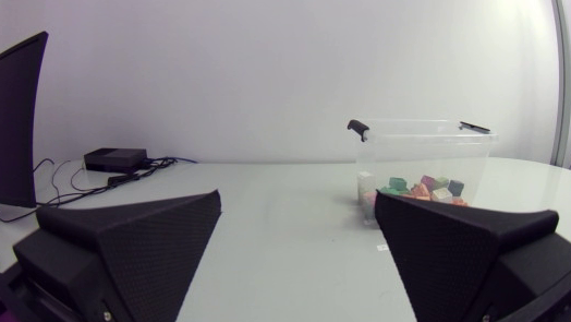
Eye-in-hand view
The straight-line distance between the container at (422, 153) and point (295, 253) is 255 mm.
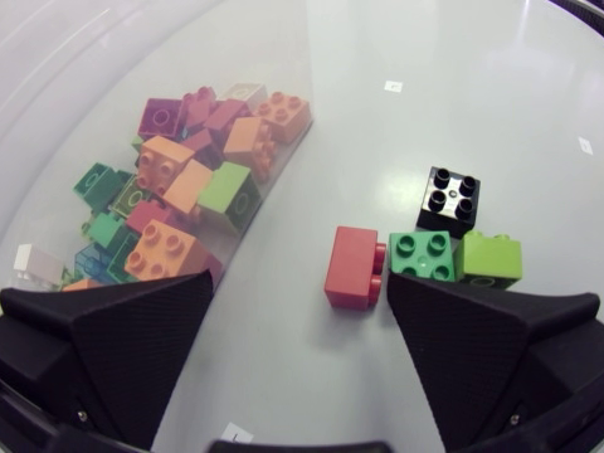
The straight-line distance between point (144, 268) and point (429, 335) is 100 mm.
